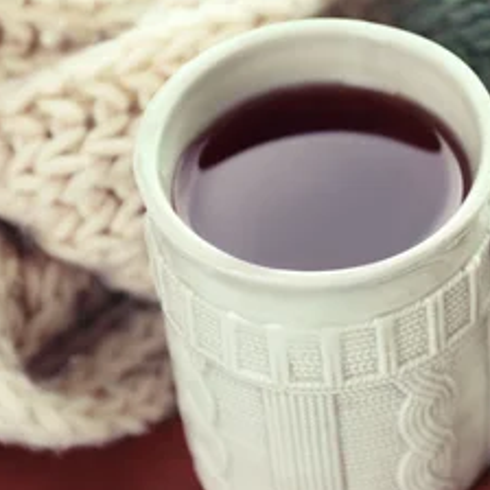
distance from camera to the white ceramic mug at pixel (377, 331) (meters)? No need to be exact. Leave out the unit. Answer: 0.53
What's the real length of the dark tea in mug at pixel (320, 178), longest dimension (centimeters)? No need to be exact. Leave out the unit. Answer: 7
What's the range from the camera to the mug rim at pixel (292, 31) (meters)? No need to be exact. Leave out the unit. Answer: 0.57
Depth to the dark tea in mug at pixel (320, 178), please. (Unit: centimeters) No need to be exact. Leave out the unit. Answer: 58
